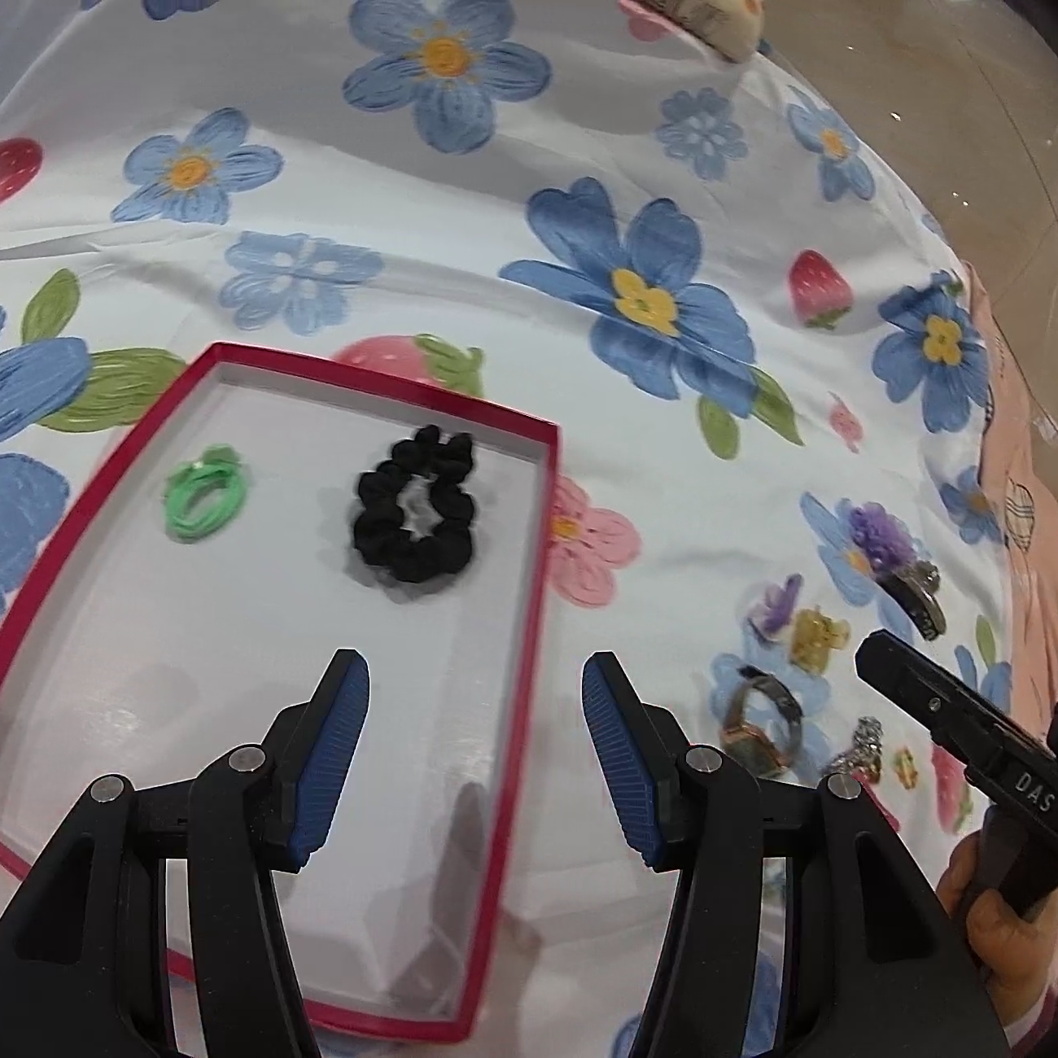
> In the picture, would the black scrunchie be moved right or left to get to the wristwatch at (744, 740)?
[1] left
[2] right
2
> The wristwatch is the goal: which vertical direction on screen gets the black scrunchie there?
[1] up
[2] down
2
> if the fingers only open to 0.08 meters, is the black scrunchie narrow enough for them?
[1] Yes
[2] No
1
